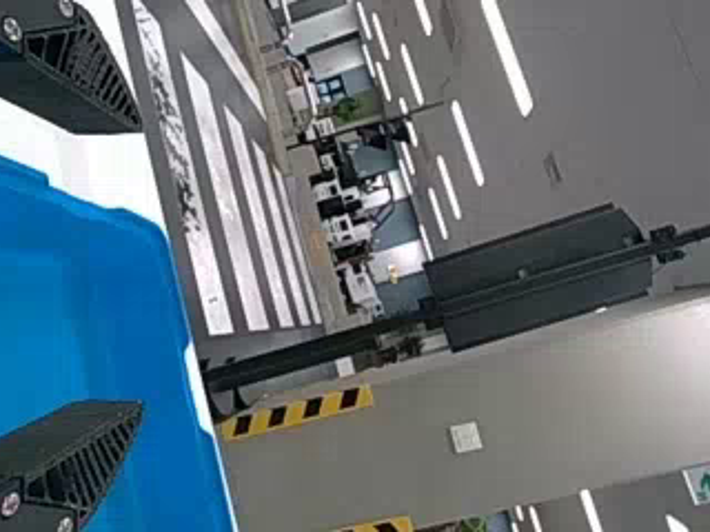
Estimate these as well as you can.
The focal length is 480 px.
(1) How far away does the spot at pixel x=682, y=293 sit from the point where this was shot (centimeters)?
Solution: 271.4 cm
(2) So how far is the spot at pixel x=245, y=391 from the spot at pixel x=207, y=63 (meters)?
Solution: 3.087 m
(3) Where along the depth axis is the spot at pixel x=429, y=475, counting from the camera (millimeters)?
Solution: 2312 mm
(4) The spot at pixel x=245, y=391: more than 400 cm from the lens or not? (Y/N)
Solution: N
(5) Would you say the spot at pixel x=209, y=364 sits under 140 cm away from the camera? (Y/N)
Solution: N
